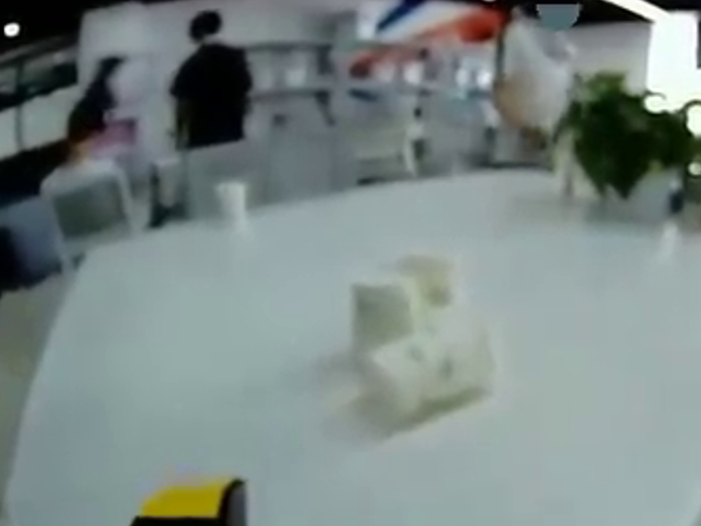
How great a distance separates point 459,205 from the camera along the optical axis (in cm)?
96.3

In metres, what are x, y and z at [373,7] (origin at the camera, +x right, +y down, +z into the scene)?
(0.073, -3.149, 4.955)

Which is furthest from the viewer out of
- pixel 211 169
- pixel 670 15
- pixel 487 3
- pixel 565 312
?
pixel 487 3

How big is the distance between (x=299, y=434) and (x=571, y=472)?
0.655 ft

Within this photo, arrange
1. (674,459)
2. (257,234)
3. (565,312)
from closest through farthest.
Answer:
1. (674,459)
2. (565,312)
3. (257,234)

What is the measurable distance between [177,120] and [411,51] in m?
3.855

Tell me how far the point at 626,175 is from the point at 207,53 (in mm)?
2232

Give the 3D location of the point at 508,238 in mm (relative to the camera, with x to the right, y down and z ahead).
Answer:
(262, -42, 716)

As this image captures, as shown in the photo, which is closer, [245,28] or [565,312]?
[565,312]

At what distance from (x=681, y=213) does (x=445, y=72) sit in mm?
4859

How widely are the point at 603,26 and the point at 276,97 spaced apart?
4.367 metres

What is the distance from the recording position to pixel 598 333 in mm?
400

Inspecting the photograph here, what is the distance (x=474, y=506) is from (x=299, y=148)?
104.7 cm

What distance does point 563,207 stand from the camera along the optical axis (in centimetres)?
89.9

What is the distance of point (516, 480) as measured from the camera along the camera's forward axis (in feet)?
0.817

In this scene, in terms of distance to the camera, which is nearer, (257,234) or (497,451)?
(497,451)

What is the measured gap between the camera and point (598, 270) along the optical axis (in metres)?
0.552

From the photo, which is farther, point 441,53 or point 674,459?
point 441,53

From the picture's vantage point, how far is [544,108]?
1.413m

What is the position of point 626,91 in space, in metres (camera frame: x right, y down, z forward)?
(0.520, -0.358, 0.722)

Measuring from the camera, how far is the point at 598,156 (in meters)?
0.770

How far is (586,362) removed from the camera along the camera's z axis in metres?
0.359

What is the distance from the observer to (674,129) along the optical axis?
65.2 cm
